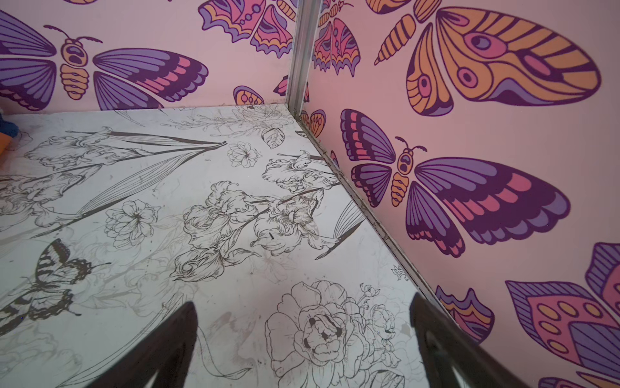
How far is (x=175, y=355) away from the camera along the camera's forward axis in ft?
0.263

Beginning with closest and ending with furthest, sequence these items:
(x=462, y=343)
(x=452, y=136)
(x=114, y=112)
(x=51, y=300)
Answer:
(x=462, y=343)
(x=51, y=300)
(x=452, y=136)
(x=114, y=112)

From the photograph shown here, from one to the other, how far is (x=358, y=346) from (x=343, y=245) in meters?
0.108

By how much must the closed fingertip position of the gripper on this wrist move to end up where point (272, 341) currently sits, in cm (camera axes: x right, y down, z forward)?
(-2.9, 8.6, 11.3)

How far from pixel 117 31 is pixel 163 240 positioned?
0.341 meters

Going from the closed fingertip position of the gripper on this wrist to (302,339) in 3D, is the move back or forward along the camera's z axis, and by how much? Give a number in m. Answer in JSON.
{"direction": "forward", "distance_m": 0.120}

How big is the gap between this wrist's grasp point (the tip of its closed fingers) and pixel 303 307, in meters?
0.155

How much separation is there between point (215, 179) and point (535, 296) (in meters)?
0.399

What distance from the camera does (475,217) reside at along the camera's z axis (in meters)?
0.257

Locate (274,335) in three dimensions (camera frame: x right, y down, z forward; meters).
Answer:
(-0.028, 0.133, 0.212)

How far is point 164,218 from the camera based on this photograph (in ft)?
0.884

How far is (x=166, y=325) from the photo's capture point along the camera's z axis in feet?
0.257

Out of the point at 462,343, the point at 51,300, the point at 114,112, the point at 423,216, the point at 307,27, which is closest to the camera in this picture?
the point at 462,343

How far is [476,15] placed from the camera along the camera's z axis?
221 mm

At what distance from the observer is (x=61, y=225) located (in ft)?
0.784

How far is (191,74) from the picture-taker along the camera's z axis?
0.436m

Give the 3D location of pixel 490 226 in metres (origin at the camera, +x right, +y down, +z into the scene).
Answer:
(0.210, 0.039, 0.245)

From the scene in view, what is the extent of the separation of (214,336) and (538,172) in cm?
33.3

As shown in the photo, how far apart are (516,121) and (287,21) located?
0.432 m

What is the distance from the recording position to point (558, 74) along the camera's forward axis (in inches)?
7.15

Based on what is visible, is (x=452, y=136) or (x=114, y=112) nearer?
(x=452, y=136)

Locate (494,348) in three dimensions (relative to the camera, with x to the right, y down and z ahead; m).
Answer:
(0.231, 0.181, 0.264)

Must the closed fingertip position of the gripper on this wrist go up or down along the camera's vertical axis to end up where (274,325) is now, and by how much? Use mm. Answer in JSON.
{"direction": "down", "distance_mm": 77}

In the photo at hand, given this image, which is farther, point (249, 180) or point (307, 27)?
point (307, 27)

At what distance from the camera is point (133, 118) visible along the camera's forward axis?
381 millimetres

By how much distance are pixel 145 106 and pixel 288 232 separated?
392 millimetres
